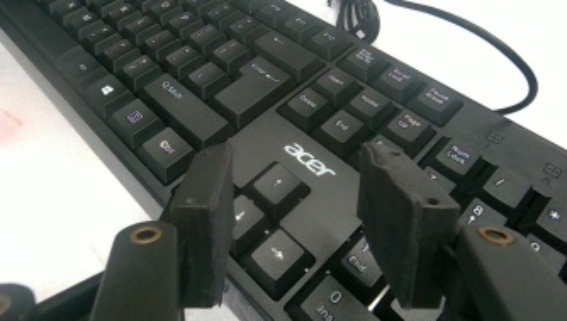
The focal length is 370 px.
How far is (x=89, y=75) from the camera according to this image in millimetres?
172

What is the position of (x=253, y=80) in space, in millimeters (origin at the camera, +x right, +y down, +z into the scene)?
(-14, -36, 168)

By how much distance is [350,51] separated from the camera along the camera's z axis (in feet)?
0.595

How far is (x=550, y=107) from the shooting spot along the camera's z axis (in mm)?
194

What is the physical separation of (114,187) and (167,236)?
0.343 ft

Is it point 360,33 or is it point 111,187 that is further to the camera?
point 360,33

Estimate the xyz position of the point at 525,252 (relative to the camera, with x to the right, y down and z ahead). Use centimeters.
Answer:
(4.1, 1.6, 6.5)

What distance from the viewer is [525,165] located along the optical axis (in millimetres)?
145

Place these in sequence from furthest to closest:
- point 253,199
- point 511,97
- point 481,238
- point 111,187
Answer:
point 511,97 > point 111,187 > point 253,199 > point 481,238

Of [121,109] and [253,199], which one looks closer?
[253,199]

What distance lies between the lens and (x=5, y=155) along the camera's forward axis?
0.545 feet

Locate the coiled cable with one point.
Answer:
[357, 7]

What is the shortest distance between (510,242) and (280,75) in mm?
123

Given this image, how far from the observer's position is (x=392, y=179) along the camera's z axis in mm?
81

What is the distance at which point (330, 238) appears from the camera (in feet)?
0.423

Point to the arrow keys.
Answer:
(275, 182)

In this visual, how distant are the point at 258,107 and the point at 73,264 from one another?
0.096 meters

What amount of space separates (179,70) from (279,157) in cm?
6.7

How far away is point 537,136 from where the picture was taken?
0.505ft
